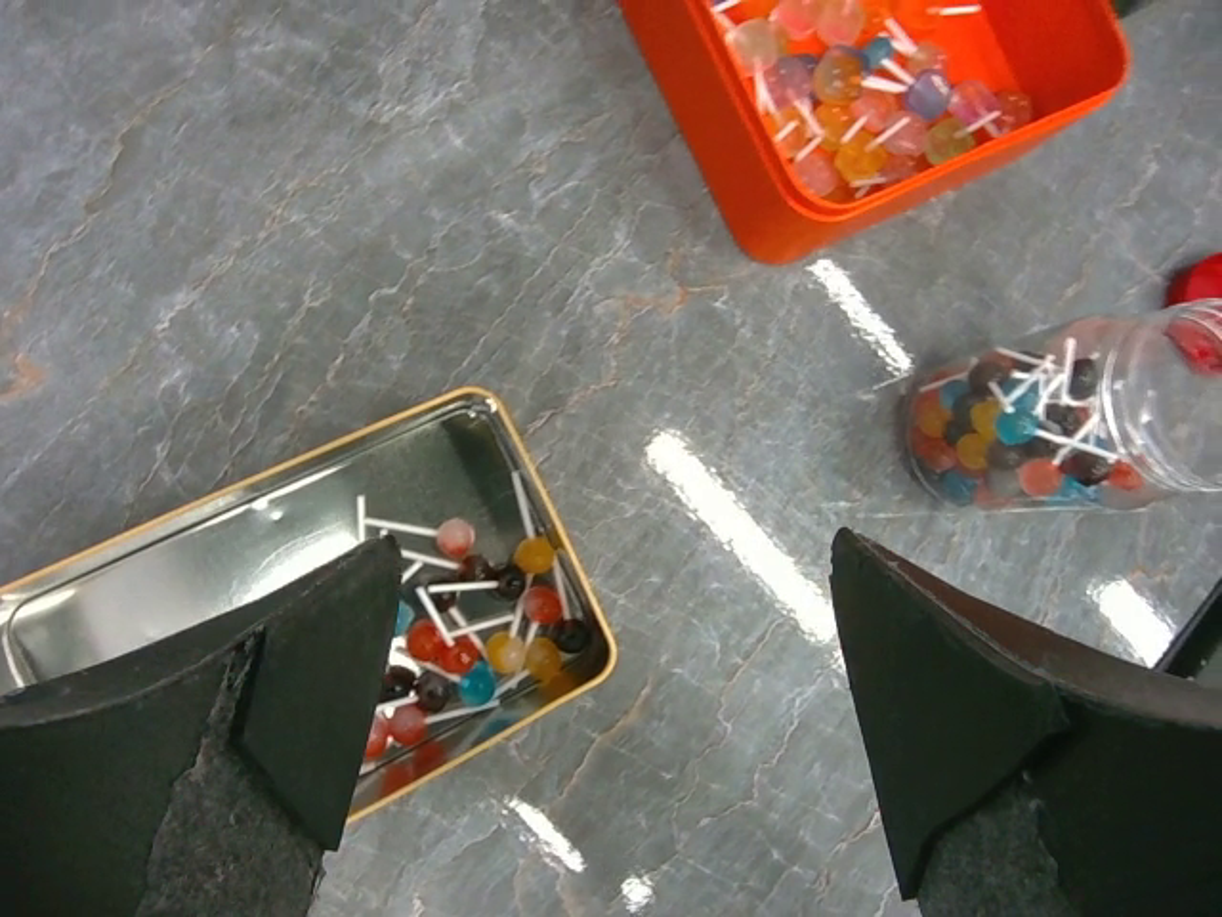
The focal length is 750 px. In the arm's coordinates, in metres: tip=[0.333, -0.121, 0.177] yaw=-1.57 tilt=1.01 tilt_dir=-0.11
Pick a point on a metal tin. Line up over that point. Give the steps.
Metal tin: pixel (440, 459)
Going straight down, the gripper lands at: (551, 555)
Error right in the image ≈ -0.044 m
Error up in the image ≈ 0.039 m
Image right, in the arm's axes = (cos(yaw), sin(yaw)) = (cos(-1.57), sin(-1.57)) = (0.001, -1.000)
Image up, in the arm's axes = (-sin(yaw), cos(yaw)) = (1.000, 0.001)
Move = error right × image right + error up × image up = -0.044 × (0.001, -1.000) + 0.039 × (1.000, 0.001) = (0.039, 0.044) m
Goal = tip + move = (0.333, -0.121) + (0.039, 0.044) = (0.372, -0.077) m
Length of the move = √(0.039² + 0.044²) = 0.059 m
Already lined up (within 0.02 m)? 0.059 ≥ 0.02, so no
